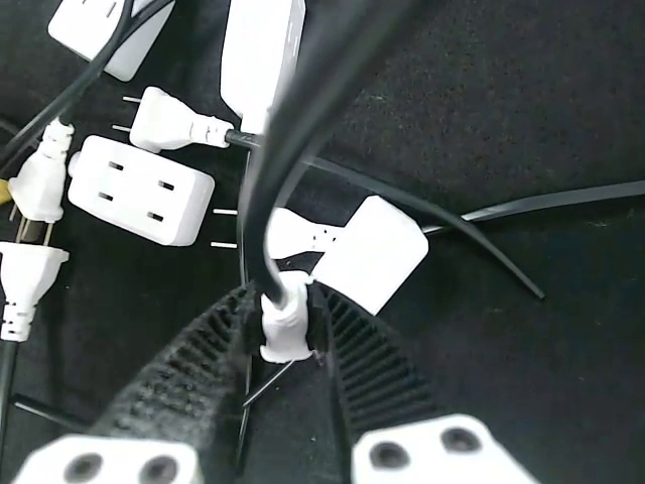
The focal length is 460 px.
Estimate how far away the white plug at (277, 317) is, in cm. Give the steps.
Real size ≈ 1.2 cm
Endpoints: (261, 317), (307, 317)
Apparent size = 307 - 261 = 46 px
Depth = focal length × real size / apparent size = 460 × 1.2 / 46 = 12.0 cm
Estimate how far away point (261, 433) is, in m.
0.174
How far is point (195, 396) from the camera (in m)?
0.089
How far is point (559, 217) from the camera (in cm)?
16.0
